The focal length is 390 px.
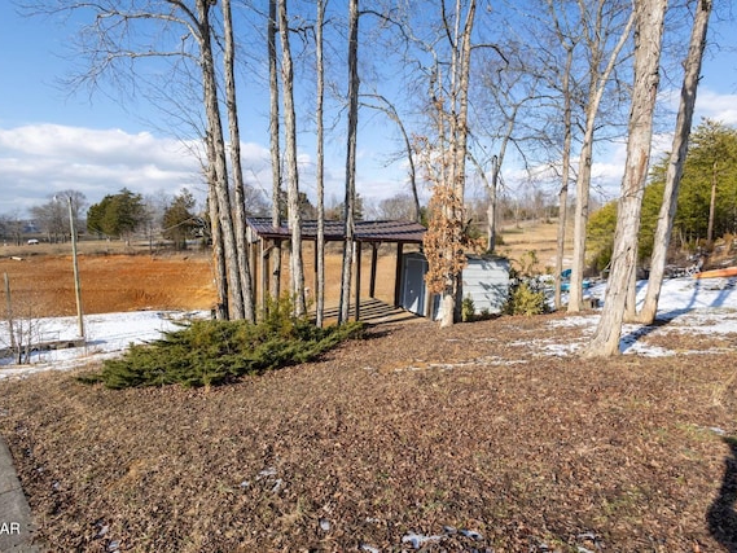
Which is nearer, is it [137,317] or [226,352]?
[226,352]

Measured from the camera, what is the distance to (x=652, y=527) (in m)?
2.01

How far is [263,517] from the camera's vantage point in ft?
7.80

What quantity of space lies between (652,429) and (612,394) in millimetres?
662

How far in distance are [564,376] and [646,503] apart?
2.10 metres

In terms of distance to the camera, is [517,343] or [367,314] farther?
[367,314]

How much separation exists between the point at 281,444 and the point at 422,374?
79.3 inches

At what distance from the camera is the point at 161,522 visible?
97.1 inches

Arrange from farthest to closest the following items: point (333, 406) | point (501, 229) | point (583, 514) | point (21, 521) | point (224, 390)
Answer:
point (501, 229), point (224, 390), point (333, 406), point (21, 521), point (583, 514)

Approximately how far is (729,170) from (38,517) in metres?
23.1

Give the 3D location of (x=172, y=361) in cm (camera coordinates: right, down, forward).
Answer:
(-265, 116, 537)

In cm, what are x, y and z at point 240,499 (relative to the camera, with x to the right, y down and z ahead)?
(-84, 146, 259)

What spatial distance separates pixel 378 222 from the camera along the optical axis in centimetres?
1317

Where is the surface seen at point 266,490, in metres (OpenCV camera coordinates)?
(-0.69, 1.44, 2.66)

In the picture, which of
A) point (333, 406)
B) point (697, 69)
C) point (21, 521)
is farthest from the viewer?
point (697, 69)

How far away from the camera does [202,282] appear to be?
850 inches

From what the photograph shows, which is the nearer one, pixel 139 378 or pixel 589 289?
pixel 139 378

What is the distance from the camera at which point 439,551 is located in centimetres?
196

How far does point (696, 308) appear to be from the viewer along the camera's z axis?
26.7 feet

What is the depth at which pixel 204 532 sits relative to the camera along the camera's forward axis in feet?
7.59

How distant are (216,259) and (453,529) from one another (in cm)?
779

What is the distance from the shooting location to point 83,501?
2.80 m

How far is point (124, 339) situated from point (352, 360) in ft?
23.7
